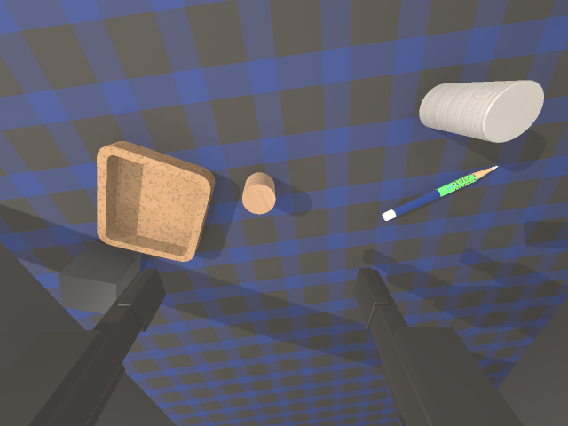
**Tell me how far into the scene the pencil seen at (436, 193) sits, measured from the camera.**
22.1 centimeters

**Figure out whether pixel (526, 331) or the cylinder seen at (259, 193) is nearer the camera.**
the cylinder seen at (259, 193)

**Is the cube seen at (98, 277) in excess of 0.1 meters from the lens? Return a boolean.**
true

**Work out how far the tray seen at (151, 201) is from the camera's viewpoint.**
21.1 centimeters

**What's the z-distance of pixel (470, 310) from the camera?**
33.4 centimeters

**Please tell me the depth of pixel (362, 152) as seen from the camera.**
20.3 centimeters

